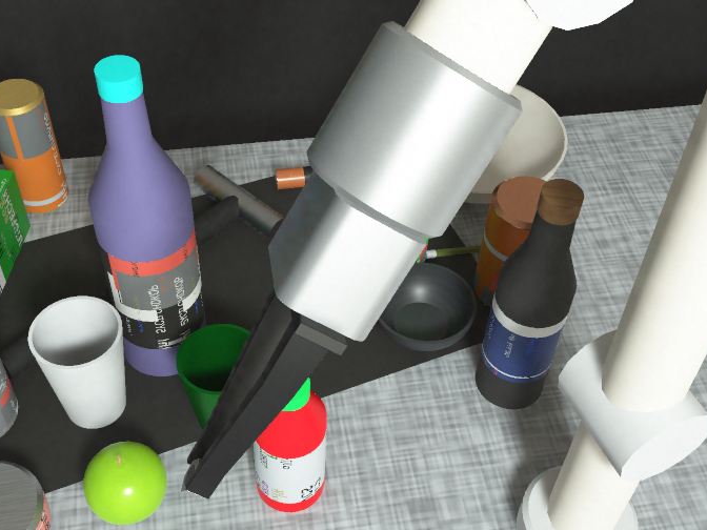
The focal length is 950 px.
(1) Need the closer of the bowl located at 429,309 and the point at 570,280 to the camera.
Solution: point at 570,280
(2) From this vantage point, how far off is the cup located at 79,343 in millimeters? Digits only.
Solution: 783
(3) depth of the point at 581,426
Report lengths in millimeters. Digits only.
Solution: 635
(4) please estimate depth for the point at 638,459
Report lengths in millimeters. Digits only.
Solution: 574
